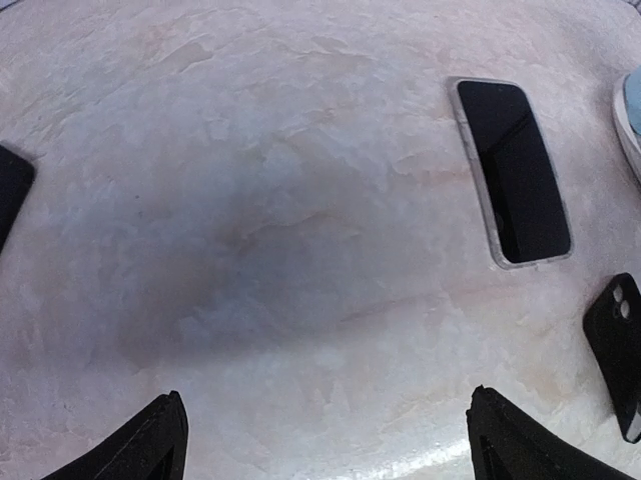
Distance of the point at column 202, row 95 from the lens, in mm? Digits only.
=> 229
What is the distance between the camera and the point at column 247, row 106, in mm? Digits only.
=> 230
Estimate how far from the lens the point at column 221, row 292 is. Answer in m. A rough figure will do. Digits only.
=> 0.20
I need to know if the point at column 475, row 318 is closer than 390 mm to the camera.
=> yes
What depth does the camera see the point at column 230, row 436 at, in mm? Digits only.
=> 181
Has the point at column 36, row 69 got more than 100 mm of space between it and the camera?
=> yes
